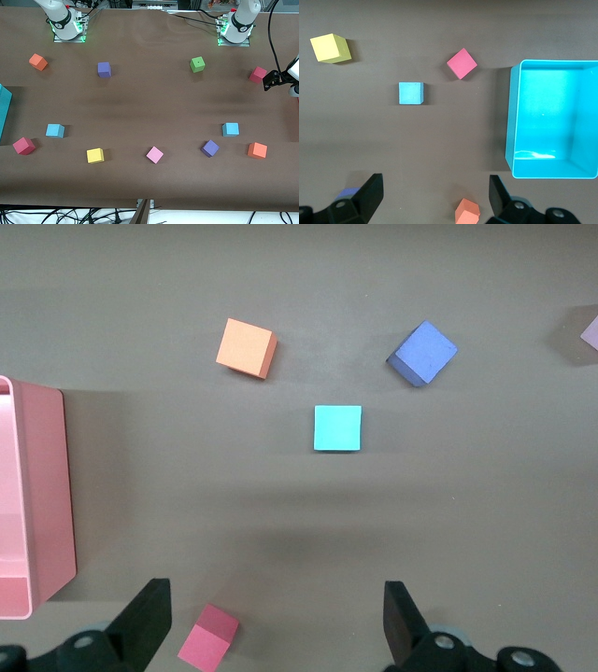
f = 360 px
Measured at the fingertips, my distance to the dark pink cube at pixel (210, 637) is 42 centimetres.
